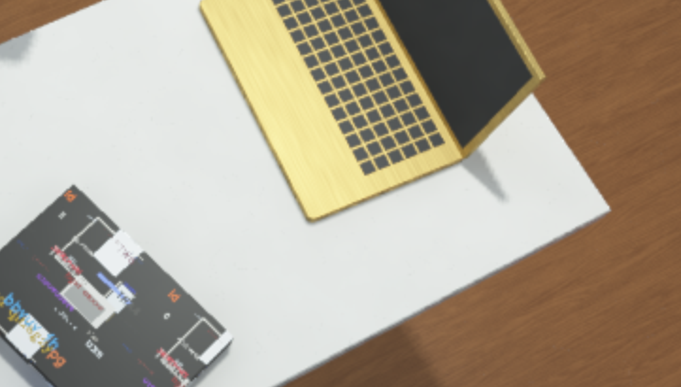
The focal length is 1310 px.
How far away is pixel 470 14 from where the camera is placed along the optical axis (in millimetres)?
1504

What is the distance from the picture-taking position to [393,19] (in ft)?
5.360

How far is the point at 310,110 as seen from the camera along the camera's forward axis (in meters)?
1.583

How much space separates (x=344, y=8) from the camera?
1643mm

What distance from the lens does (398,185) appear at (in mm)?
1572

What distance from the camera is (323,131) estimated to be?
157.6 centimetres

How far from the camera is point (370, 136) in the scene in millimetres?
1585

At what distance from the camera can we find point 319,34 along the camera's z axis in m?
1.623

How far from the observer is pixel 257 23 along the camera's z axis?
1612 mm
